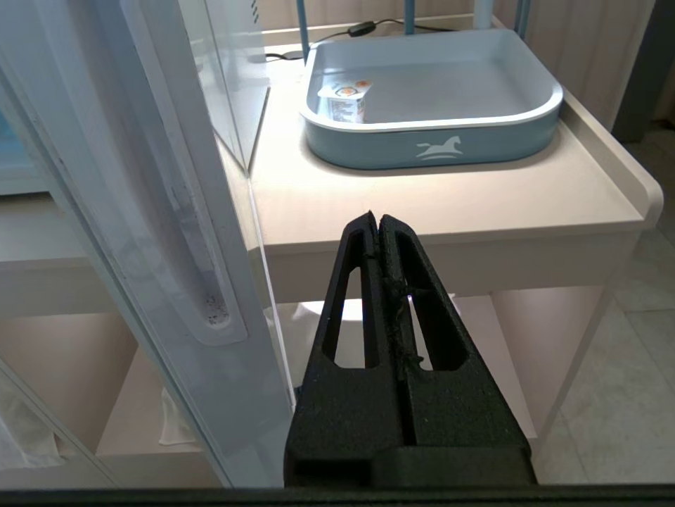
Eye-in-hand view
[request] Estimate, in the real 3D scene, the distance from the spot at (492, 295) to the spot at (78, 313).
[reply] Approximately 81.1 centimetres.
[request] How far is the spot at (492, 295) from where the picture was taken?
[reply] Approximately 101.9 centimetres.
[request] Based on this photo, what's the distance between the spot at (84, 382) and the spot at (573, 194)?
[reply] Approximately 84.5 centimetres.
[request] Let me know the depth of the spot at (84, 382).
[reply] Approximately 82.0 centimetres.
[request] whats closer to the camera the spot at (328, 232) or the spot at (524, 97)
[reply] The spot at (328, 232).
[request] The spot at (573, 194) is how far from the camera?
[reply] Approximately 49.5 centimetres.
